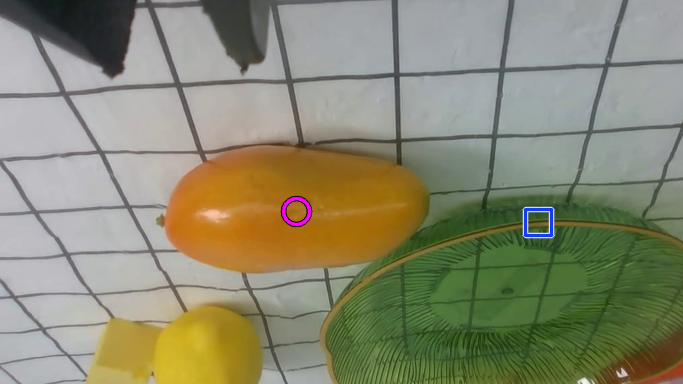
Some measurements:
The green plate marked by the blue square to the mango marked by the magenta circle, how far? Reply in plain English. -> About 118 mm.
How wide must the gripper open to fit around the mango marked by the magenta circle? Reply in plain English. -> 56 mm
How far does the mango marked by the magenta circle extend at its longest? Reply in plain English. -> Probably 118 mm.
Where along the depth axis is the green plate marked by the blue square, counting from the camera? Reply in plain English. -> About 301 mm.
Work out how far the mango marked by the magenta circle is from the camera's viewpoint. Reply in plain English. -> Around 265 mm.
